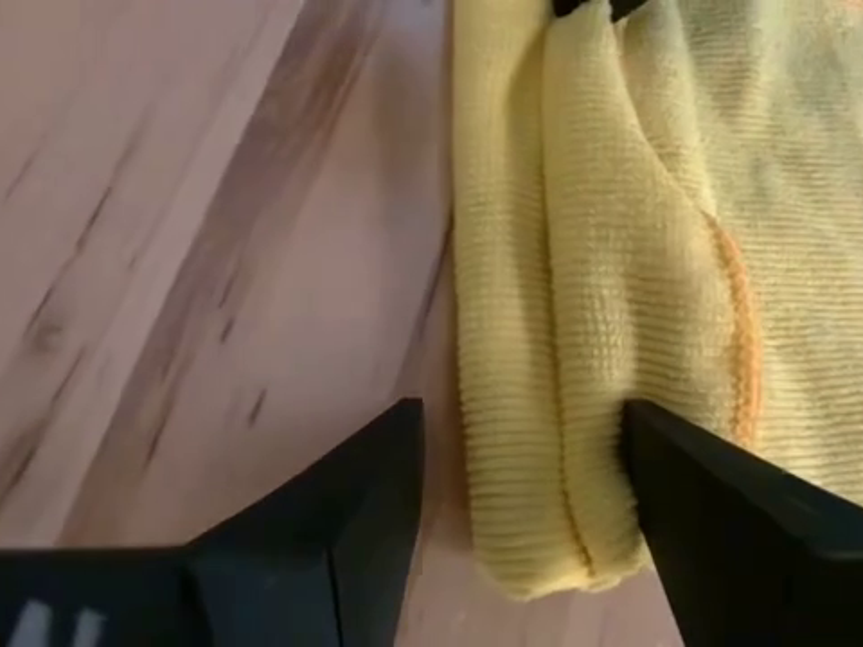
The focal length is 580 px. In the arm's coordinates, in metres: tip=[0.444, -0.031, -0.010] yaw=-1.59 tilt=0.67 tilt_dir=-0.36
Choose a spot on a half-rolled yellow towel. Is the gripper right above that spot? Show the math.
Half-rolled yellow towel: pixel (646, 324)
Where the gripper would land: (525, 424)
Offset right in the picture ≈ 0.021 m
Offset up in the picture ≈ 0.018 m
Picture right, in the arm's axes = (cos(yaw), sin(yaw)) = (cos(-1.59), sin(-1.59)) = (-0.019, -1.000)
Picture up, in the arm's axes = (-sin(yaw), cos(yaw)) = (1.000, -0.019)
Move = offset right × picture right + offset up × picture up = 0.021 × (-0.019, -1.000) + 0.018 × (1.000, -0.019) = (0.018, -0.021) m
Target = tip + move = (0.444, -0.031) + (0.018, -0.021) = (0.462, -0.052) m
Distance to move = √(0.018² + (-0.021)²) = 0.028 m
Lined up (within 0.02 m)? 0.028 ≥ 0.02, so no
